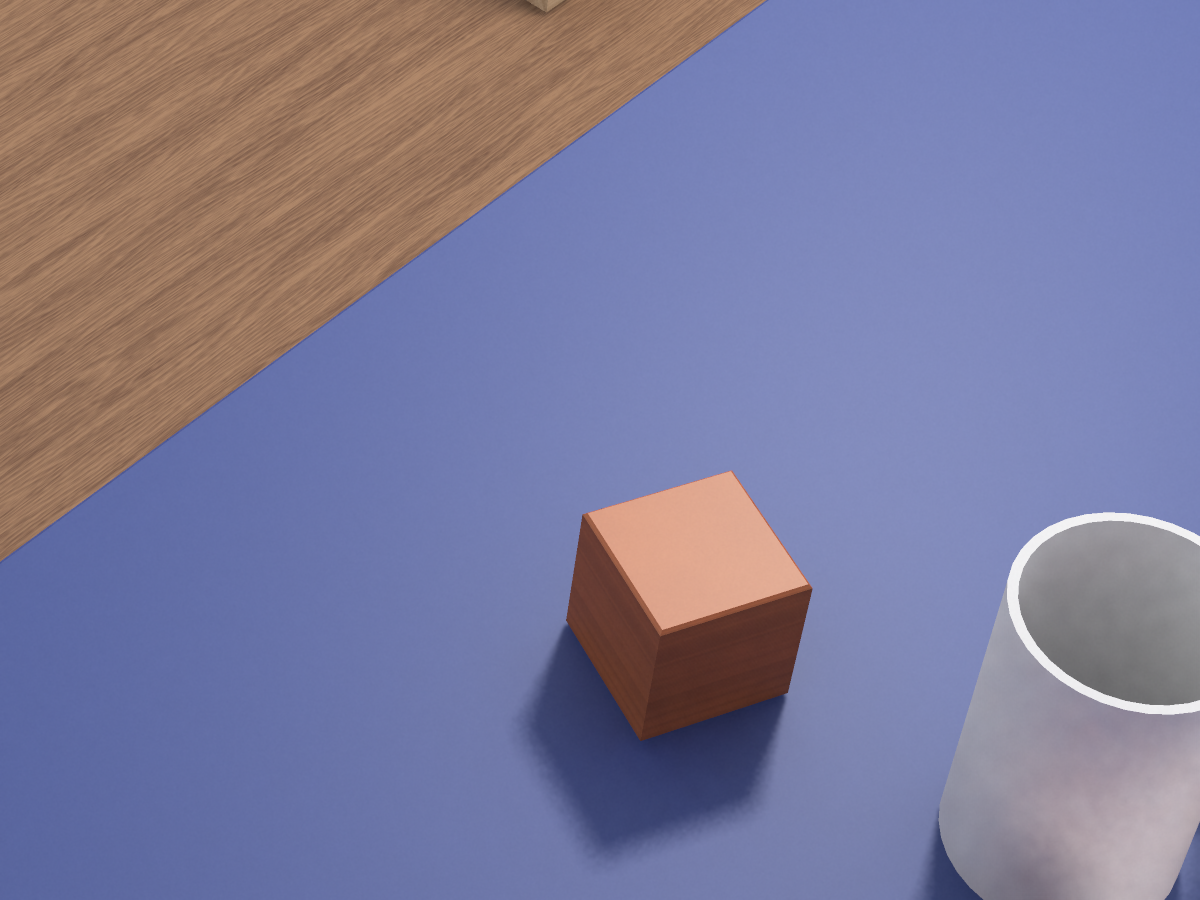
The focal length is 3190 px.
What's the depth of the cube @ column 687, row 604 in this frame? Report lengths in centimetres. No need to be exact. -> 89 cm
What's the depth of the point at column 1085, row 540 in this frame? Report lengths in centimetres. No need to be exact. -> 86 cm
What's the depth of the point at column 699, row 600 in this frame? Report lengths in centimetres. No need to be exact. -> 89 cm
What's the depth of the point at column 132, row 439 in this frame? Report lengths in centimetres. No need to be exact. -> 218 cm
